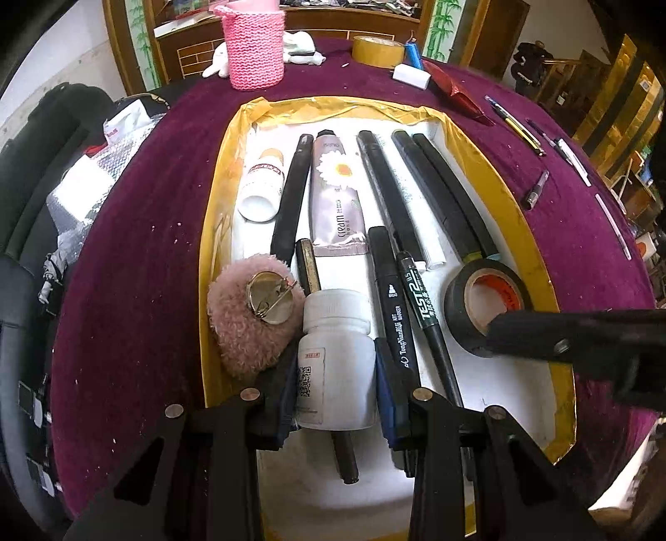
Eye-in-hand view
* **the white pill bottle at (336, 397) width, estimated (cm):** 3.0
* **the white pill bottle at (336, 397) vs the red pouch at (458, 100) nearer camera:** white pill bottle
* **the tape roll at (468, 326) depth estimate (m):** 0.124
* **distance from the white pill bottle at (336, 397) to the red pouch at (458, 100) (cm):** 37.8
